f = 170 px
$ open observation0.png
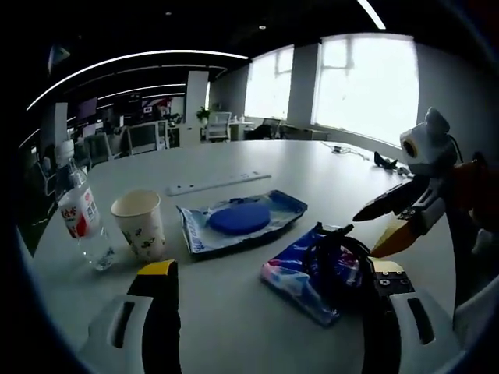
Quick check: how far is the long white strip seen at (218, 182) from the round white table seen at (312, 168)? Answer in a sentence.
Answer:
Between the long white strip seen at (218, 182) and the round white table seen at (312, 168), the distance is 371 millimeters.
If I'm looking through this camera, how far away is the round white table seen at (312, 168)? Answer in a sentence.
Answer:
In camera coordinates, the round white table seen at (312, 168) has a depth of 621 millimeters.
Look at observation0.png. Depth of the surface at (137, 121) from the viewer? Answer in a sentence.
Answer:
The estimated depth of the surface at (137, 121) from the camera is 2088 millimeters.
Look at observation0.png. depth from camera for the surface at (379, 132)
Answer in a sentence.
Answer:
Looking through the camera, the surface at (379, 132) is about 1719 millimeters away.
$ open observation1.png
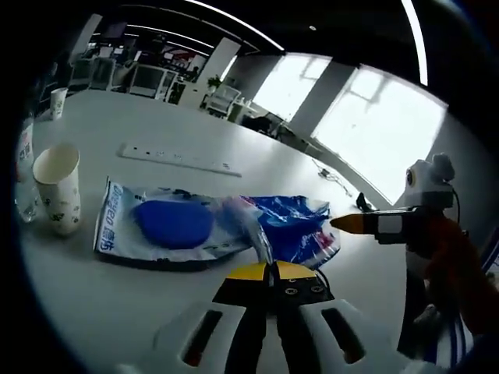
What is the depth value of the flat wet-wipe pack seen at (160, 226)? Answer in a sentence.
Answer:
The depth of the flat wet-wipe pack seen at (160, 226) is 163 millimeters.
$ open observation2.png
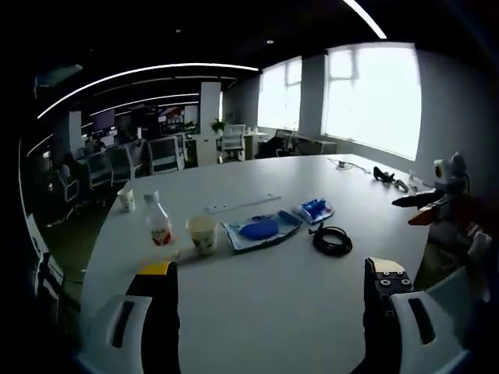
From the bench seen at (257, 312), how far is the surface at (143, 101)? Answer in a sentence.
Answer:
The estimated distance from the surface at (143, 101) to the bench seen at (257, 312) is 6662 millimeters.
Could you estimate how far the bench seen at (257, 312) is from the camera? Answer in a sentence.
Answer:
The scene depth at the bench seen at (257, 312) is 238 millimeters.
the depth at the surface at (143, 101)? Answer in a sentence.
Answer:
The estimated depth of the surface at (143, 101) from the camera is 3981 millimeters.
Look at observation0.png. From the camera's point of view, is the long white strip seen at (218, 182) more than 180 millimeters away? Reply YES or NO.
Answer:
YES
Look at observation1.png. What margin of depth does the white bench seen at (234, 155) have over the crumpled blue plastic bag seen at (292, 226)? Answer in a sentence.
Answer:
With the crumpled blue plastic bag seen at (292, 226) set to zero depth, the white bench seen at (234, 155) sits at 328 millimeters.
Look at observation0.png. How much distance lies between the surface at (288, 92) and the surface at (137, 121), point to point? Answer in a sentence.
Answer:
The estimated distance from the surface at (137, 121) to the surface at (288, 92) is 2959 millimeters.
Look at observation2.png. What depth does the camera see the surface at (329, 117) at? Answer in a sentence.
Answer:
From the lens, the surface at (329, 117) is about 2501 millimeters away.
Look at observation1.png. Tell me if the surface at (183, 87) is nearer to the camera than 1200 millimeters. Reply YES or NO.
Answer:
NO
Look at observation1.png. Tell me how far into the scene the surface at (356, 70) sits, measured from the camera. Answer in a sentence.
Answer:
The estimated depth of the surface at (356, 70) from the camera is 1975 millimeters.
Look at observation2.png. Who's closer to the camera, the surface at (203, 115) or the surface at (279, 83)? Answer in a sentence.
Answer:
Depth-wise, of the surface at (203, 115) and the surface at (279, 83), the nearer is the surface at (279, 83).
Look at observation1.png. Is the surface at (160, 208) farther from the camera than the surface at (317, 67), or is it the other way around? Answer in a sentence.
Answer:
In terms of distance to the camera, between the surface at (160, 208) and the surface at (317, 67) the larger belongs to the surface at (317, 67).
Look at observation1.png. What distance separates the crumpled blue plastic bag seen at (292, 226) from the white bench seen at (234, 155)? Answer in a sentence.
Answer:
The segment joining the crumpled blue plastic bag seen at (292, 226) and the white bench seen at (234, 155) has a length of 377 millimeters.
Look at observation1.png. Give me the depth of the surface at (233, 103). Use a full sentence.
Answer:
The distance from the camera to the surface at (233, 103) comes out to 2746 millimeters.
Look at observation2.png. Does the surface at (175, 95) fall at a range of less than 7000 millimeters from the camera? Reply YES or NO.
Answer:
YES
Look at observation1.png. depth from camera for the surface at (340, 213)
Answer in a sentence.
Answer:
The camera is separated from the surface at (340, 213) by 602 millimeters.
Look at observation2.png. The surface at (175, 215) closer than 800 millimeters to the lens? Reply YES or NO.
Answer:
YES
